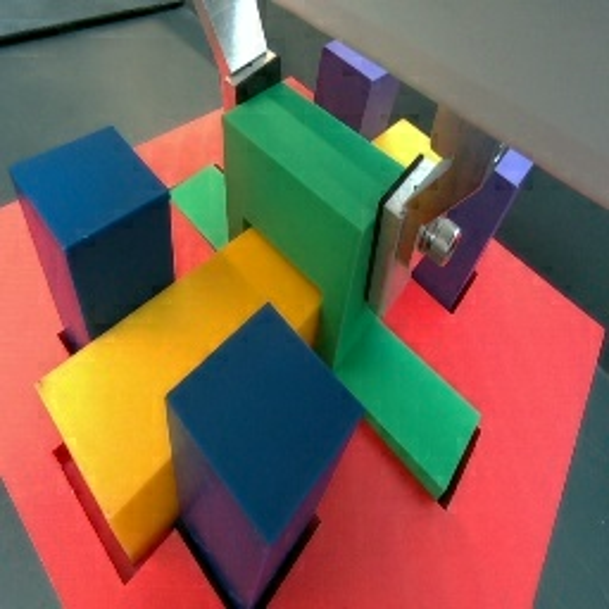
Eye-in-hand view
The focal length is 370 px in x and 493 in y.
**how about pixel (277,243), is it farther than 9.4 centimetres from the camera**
yes

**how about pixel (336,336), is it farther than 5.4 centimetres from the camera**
yes

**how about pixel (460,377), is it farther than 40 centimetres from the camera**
no

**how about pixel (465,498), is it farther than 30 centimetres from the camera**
no

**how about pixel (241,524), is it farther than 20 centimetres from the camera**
no

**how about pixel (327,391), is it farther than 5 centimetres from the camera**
yes

